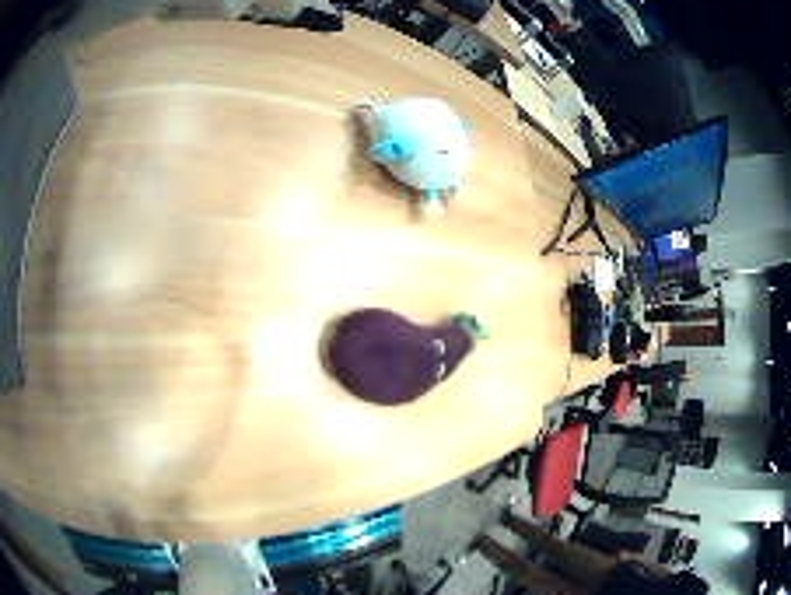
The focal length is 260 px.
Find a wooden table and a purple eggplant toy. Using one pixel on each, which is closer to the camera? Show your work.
Wooden table: at (183, 271), depth ≈ 18.0 cm
Purple eggplant toy: at (393, 351), depth ≈ 21.2 cm
Comparison: 18.0 < 21.2
Answer: wooden table
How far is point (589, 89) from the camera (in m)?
1.288
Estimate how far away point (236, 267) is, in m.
0.207
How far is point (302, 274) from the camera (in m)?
0.242
